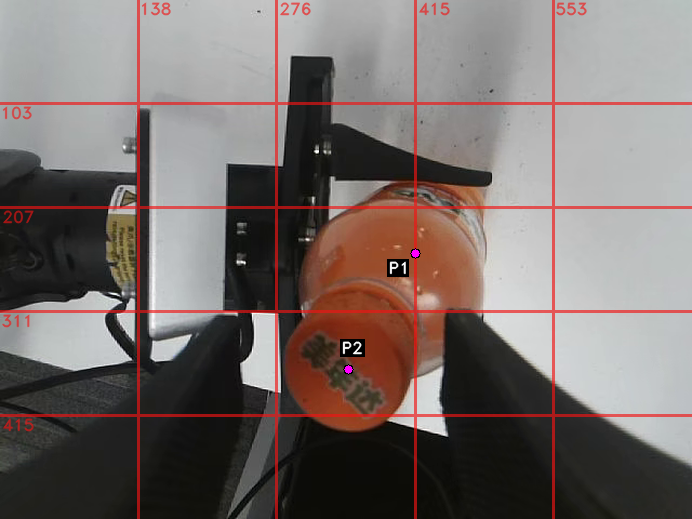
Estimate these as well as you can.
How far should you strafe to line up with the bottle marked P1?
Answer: 21 millimeters to the right
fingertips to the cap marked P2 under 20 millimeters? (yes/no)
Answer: yes
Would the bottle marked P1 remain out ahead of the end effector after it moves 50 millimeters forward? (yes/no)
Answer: no
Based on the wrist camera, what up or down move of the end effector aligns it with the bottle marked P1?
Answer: 9 millimeters up
